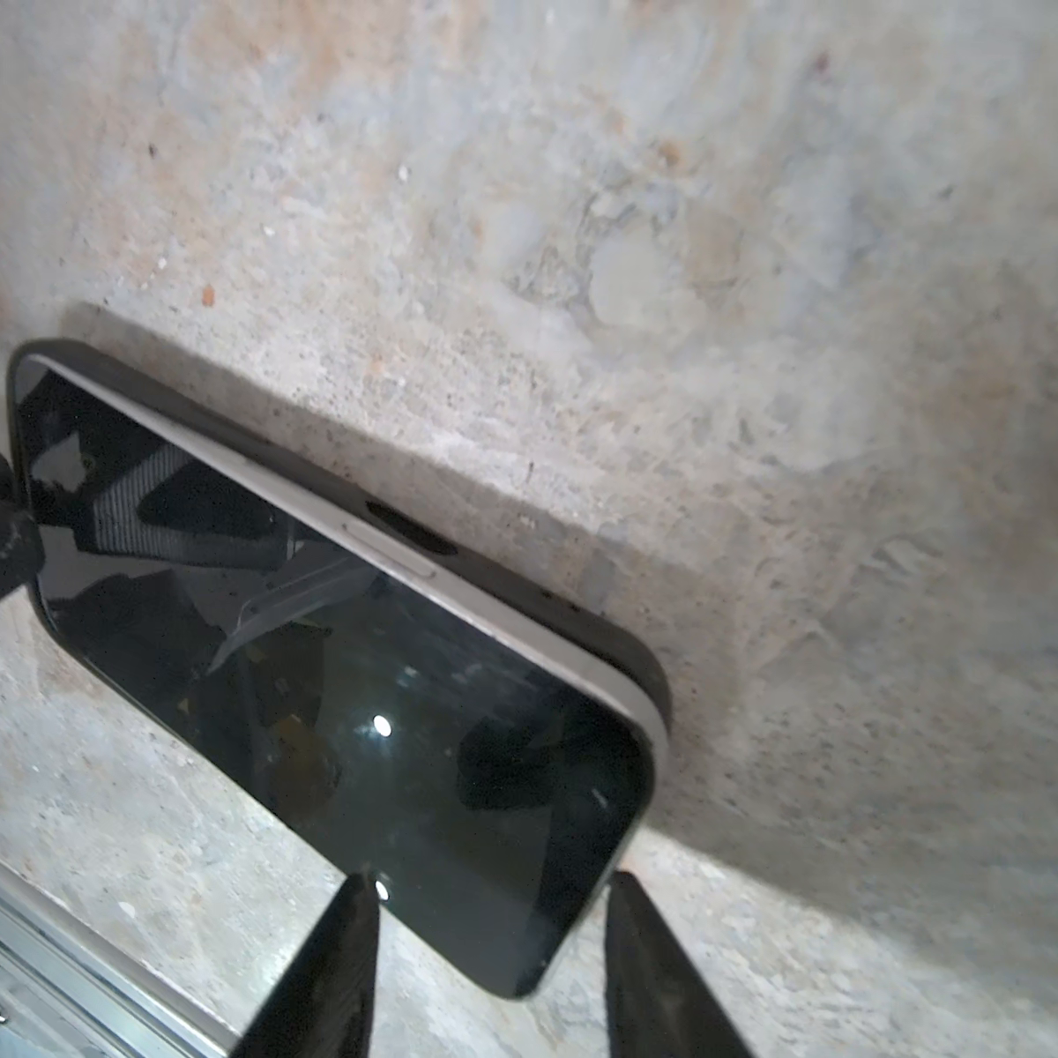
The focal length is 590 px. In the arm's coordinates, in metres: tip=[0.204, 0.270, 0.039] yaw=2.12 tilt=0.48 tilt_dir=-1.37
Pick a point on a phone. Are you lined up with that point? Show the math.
Phone: pixel (434, 714)
Where the gripper would land: (500, 855)
Gap right in the picture: about -0.011 m
Gap up in the picture: about 0.023 m
Picture right, in the arm's axes = (cos(yaw), sin(yaw)) = (cos(2.12), sin(2.12)) = (-0.522, 0.853)
Picture up, in the arm's axes = (-sin(yaw), cos(yaw)) = (-0.853, -0.522)
Move = gap right * picture right + gap up * picture up = -0.011 * (-0.522, 0.853) + 0.023 * (-0.853, -0.522) = (-0.014, -0.021) m
New position = tip + move = (0.204, 0.270) + (-0.014, -0.021) = (0.190, 0.249) m
Distance to move = sqrt((-0.014)^2 + (-0.021)^2) = 0.025 m
Lined up (within 0.02 m)? 0.025 >= 0.02, so no
